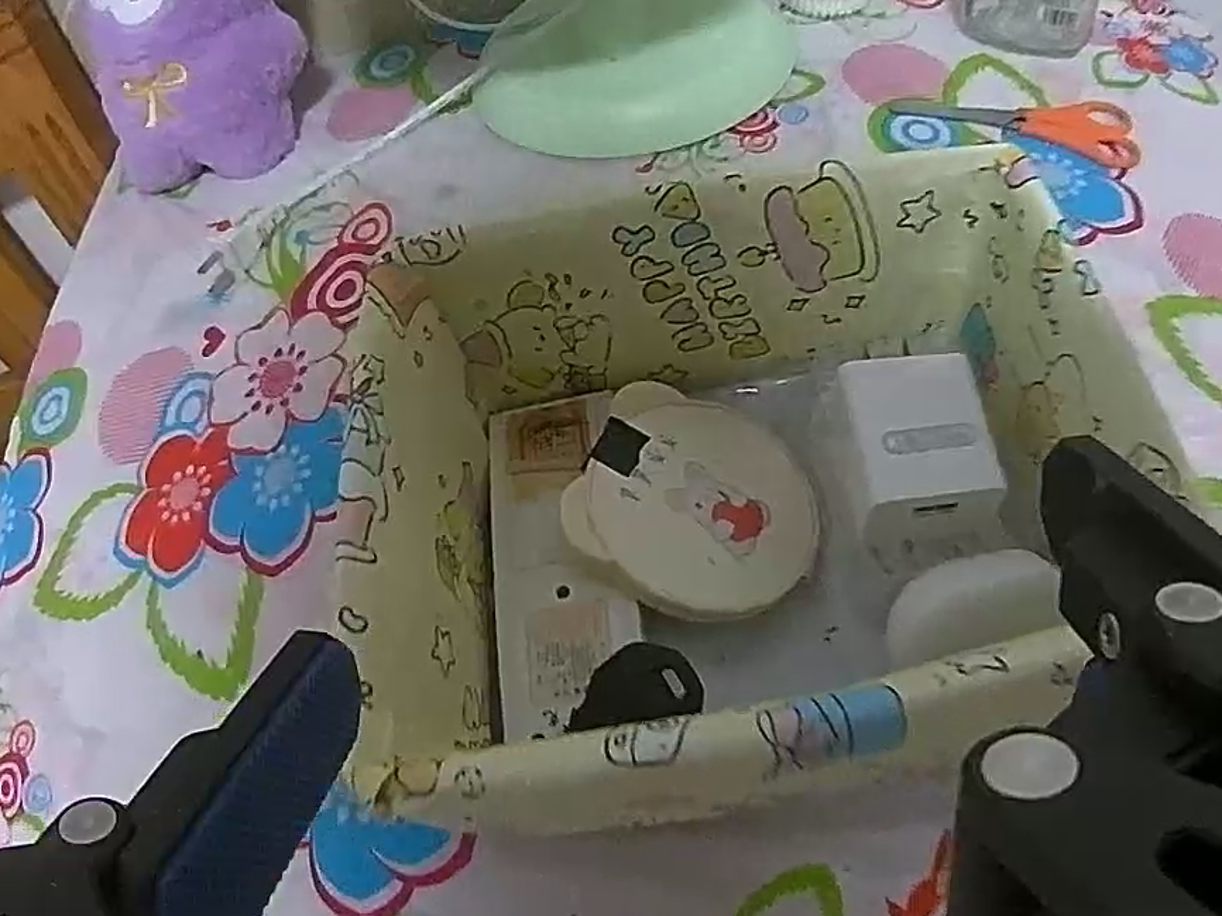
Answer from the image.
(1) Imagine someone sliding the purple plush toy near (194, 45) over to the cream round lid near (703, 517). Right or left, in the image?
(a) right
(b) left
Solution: a
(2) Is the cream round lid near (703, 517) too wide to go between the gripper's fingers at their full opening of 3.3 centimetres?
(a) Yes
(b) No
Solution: a
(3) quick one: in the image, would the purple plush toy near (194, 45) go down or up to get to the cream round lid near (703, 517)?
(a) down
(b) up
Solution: a
